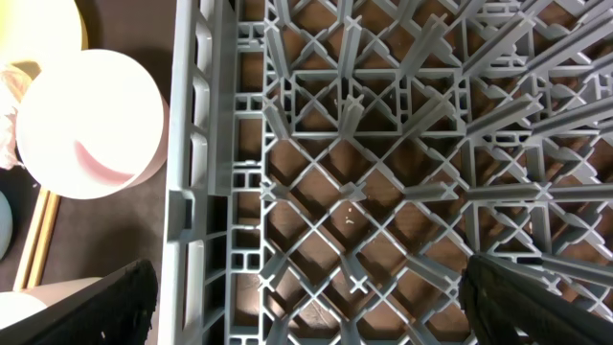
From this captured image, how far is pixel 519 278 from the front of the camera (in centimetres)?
7.5

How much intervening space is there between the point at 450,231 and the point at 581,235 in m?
0.10

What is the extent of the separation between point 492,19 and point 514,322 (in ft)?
0.94

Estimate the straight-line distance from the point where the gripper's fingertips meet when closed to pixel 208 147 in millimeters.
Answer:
159

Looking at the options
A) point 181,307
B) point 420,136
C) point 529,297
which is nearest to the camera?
point 529,297

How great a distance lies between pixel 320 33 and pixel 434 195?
0.17 meters

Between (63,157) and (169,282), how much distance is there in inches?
6.83

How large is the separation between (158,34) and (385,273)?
0.31 metres

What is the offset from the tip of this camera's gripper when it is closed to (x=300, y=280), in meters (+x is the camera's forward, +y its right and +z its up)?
(0.159, -0.003, -0.054)

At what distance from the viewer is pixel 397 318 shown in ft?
0.87

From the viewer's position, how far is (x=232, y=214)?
0.880ft

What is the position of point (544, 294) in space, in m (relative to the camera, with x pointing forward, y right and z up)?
(0.067, 0.053, -0.027)

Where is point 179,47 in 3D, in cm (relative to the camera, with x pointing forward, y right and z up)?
(19.0, -7.6, 7.6)

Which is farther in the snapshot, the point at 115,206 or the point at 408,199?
the point at 115,206

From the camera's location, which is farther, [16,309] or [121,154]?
[121,154]

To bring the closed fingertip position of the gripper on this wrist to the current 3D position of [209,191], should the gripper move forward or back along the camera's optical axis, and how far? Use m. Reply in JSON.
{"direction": "forward", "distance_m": 0.132}

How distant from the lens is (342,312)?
0.877 ft

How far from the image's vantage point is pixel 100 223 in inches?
11.05

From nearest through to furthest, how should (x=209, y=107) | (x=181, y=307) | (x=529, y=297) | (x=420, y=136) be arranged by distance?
1. (x=529, y=297)
2. (x=181, y=307)
3. (x=209, y=107)
4. (x=420, y=136)

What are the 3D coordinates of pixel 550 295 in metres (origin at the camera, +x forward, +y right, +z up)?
(0.067, 0.054, -0.027)

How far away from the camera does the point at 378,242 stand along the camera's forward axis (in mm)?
271

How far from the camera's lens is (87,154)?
28.2 cm

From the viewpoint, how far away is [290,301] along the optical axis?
0.882 ft

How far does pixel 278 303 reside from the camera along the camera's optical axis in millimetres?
269

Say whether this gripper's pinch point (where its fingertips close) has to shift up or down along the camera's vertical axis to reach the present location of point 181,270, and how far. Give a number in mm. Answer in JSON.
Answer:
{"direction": "down", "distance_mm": 24}

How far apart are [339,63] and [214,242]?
17.7 cm

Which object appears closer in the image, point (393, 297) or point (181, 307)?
point (181, 307)
